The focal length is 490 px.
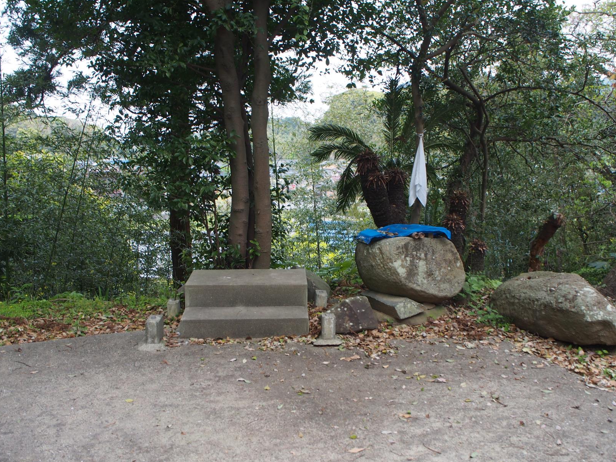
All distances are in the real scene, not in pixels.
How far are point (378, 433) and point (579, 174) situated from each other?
8.41 meters

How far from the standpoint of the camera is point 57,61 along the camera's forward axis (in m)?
7.41

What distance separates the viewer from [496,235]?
9.67 metres

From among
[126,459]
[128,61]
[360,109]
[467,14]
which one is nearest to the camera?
[126,459]

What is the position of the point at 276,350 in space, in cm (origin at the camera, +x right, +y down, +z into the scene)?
(-30, 113, 467)

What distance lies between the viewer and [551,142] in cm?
904

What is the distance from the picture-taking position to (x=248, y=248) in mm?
6604

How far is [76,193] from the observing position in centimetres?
807

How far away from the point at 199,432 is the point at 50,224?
6047 millimetres

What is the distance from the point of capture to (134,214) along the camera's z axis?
26.1ft

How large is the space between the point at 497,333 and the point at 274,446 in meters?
3.08

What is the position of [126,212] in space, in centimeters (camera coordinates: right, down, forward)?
(-294, -30, 799)

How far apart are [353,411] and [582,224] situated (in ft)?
26.4

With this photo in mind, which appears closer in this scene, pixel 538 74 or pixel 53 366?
pixel 53 366

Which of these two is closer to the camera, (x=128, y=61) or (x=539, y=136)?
(x=128, y=61)

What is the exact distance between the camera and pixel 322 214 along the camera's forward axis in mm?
10455

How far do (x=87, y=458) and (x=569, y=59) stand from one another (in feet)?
27.2

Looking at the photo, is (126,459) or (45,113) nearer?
(126,459)

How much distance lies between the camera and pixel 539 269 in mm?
6942

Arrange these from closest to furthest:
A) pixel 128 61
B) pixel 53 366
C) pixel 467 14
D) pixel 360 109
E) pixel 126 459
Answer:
pixel 126 459
pixel 53 366
pixel 128 61
pixel 467 14
pixel 360 109

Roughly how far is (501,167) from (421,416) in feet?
24.2

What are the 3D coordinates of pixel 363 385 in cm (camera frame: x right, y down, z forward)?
(45, 124, 395)

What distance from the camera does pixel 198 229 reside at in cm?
731
